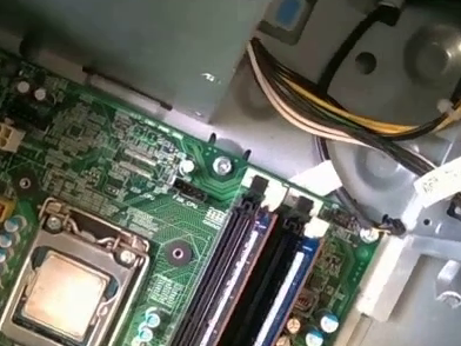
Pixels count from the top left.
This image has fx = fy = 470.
If a sideways scanning beam hits the ram at (233, 285) after the CPU at (64, 300), is it travelling toward the left or right?
[A] right [B] left
=> A
If the two objects switched spots, which would shift left in the camera's view, the ram at (233, 285) or the CPU at (64, 300)?
[A] the CPU [B] the ram
=> B
